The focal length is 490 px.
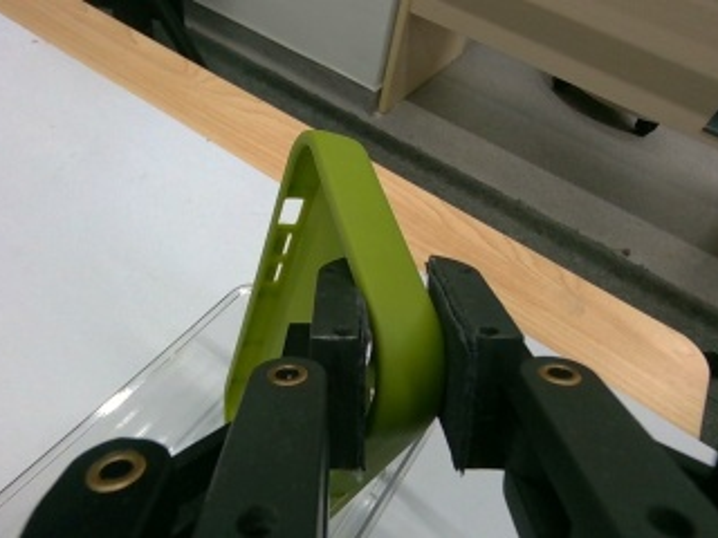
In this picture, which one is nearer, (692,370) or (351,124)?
(692,370)

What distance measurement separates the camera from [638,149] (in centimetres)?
167.4

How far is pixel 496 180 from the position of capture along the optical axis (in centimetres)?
144.2

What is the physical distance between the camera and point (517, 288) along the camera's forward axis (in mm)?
360

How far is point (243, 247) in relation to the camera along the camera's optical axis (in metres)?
0.317

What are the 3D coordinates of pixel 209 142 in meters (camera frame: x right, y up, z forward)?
(-0.116, 0.099, 0.377)

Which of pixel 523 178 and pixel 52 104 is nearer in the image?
pixel 52 104

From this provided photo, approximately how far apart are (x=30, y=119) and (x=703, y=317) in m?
1.423

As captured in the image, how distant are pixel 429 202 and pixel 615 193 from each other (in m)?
1.310

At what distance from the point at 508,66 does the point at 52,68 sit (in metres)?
1.834

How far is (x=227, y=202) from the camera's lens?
1.119ft

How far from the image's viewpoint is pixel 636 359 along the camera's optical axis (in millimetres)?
335

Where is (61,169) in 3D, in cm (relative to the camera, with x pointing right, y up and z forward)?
(-20.9, 7.0, 33.6)

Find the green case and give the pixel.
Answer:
(389, 305)

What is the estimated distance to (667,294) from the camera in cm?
125.4

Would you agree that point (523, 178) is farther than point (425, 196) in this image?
Yes

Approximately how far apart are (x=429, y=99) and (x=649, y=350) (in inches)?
57.88

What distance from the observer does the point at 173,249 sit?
30.7cm
